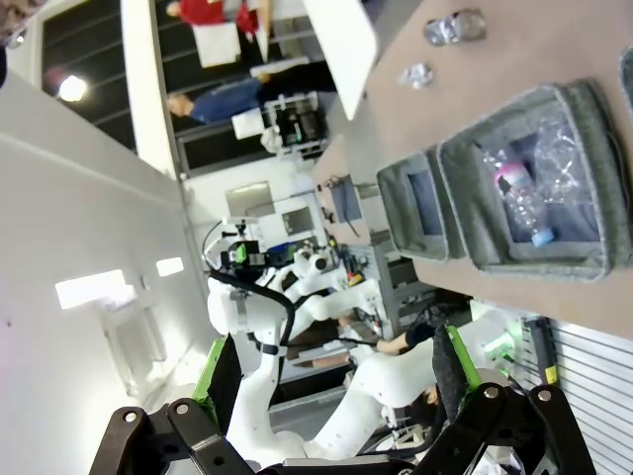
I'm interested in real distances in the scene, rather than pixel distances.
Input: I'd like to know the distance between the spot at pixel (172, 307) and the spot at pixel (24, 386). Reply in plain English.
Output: The spot at pixel (24, 386) lies at a distance from the spot at pixel (172, 307) of about 2.74 m.
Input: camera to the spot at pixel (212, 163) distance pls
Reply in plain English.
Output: The spot at pixel (212, 163) sits 5.90 m from the camera.
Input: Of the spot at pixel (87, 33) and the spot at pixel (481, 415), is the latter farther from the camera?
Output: No
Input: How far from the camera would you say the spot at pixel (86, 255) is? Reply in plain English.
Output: Relative to the camera, the spot at pixel (86, 255) sits at a depth of 2.42 m.
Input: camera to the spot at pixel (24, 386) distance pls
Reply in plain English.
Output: The spot at pixel (24, 386) has a depth from the camera of 1.32 m.
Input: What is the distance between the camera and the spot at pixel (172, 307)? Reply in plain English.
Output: The spot at pixel (172, 307) appears at a camera distance of 4.05 m.
